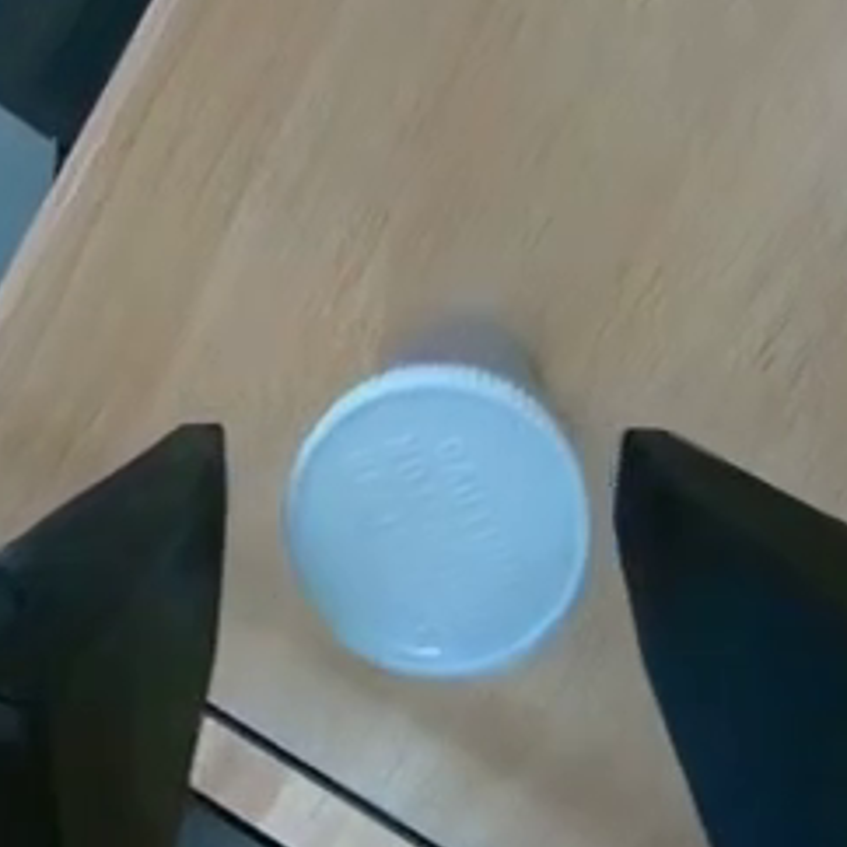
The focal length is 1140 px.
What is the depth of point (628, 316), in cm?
15.0
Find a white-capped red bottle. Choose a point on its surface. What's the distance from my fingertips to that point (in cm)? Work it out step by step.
Where the fingertips would meet: pixel (445, 484), depth ~ 11.0 cm
White-capped red bottle: pixel (435, 516), depth ~ 9.4 cm
Forward = object depth - fingertip depth = 9.4 - 11.0 = -1.6 cm
Right of the fingertips ~ -0.2 cm
Down from the fingertips ~ 0.0 cm
Total distance = sqrt(forward**2 + right**2 + down**2) = sqrt((-1.6)**2 + (-0.2)**2 + 0.0**2) = 1.6 cm
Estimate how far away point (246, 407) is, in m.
0.159
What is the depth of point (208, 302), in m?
0.158
